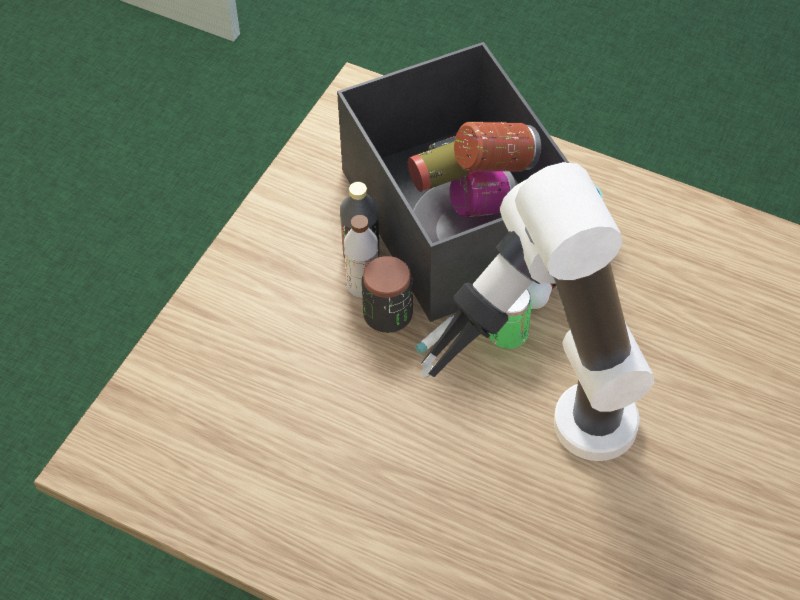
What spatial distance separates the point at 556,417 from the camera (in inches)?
93.47

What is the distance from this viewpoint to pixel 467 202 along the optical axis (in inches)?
101.77

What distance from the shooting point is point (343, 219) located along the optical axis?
8.261 feet

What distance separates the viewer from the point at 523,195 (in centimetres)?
189.8

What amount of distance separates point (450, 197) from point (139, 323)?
1.23 m

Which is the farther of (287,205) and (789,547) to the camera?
(287,205)

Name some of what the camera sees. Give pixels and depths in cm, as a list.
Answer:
- bottle [358,252]: 246.1 cm

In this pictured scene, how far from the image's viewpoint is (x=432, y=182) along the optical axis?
2.52m

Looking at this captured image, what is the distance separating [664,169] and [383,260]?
159.9cm

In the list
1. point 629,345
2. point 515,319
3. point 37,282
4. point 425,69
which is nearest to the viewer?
point 629,345

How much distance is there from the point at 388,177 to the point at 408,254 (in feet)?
0.49

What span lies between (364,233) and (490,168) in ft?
0.83

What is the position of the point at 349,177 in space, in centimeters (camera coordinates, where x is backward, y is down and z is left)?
(-271.2, -23.7, 9.8)

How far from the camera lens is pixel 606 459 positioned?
235.5 cm

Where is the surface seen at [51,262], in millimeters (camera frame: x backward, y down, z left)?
(-3680, -98, 913)

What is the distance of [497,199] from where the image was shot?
2591 mm

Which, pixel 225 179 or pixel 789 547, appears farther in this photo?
pixel 225 179

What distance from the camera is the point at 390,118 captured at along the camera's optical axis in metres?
2.68
